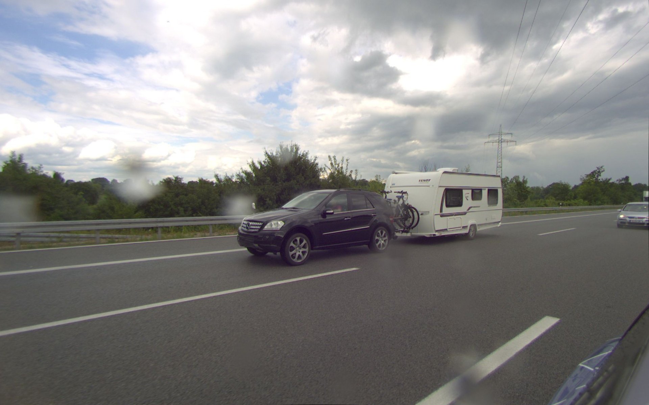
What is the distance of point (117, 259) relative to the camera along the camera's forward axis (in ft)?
26.0

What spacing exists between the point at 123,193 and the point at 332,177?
546 inches

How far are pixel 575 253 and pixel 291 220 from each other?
7.92 meters

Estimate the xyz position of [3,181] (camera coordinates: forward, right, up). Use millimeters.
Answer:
(14931, -14085, 729)

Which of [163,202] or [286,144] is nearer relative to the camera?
[163,202]

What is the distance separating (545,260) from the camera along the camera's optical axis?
8.15 meters

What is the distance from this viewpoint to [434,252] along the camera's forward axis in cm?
919

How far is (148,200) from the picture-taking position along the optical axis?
60.4ft

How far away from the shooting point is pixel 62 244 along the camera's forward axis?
11.2m

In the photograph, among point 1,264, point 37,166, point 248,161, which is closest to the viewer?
point 1,264

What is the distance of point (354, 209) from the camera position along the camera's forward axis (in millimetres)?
8988

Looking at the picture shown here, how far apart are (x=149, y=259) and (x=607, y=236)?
1671 cm

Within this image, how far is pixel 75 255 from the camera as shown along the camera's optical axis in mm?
8453

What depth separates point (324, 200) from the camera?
10.1m

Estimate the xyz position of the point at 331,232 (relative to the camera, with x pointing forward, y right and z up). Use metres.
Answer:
(8.15, 0.27, -0.80)

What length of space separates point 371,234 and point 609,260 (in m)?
5.94

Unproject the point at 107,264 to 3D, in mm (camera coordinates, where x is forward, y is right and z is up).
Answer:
(7398, -4675, -1405)

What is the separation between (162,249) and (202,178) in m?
13.3

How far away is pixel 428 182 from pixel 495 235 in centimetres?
446

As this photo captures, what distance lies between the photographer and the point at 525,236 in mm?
13496

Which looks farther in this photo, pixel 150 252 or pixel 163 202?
pixel 163 202

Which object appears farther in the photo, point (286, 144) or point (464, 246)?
point (286, 144)

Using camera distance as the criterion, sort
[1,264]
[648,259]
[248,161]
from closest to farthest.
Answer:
[1,264] → [648,259] → [248,161]
